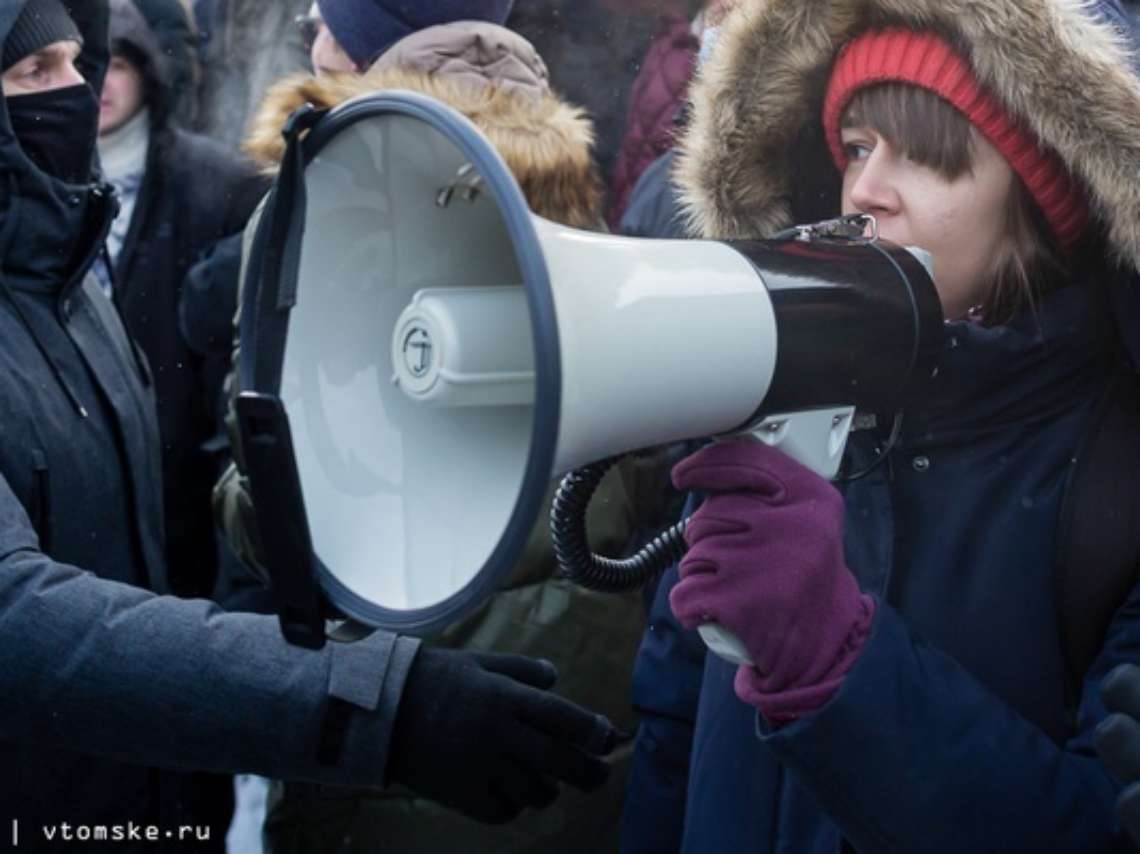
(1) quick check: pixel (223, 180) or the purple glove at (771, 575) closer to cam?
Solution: purple glove at (771, 575)
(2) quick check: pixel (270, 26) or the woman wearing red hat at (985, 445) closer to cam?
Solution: woman wearing red hat at (985, 445)
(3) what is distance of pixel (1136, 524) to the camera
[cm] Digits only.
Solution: 161.4
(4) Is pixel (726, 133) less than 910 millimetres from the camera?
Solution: No
